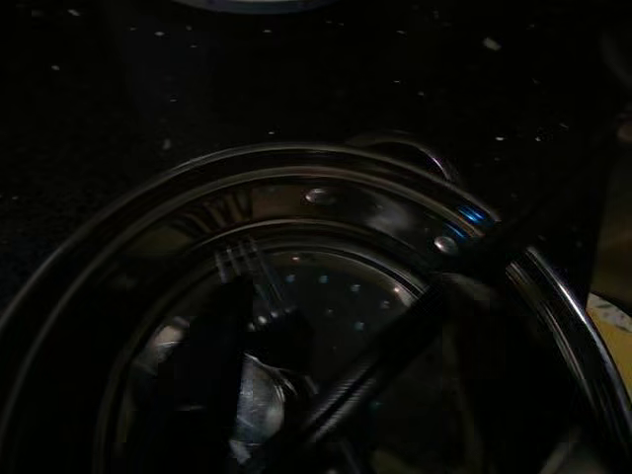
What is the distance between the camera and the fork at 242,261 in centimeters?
About 16.5 cm.

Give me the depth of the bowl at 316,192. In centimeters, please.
That's 15.4 cm.

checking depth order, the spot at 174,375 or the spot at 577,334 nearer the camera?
It looks like the spot at 174,375 is nearer.

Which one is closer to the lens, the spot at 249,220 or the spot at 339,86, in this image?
The nearer one is the spot at 249,220.

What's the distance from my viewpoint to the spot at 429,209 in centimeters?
Roughly 14.8 cm from the viewpoint.

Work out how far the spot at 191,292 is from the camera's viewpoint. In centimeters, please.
Looks like 15.7 cm.

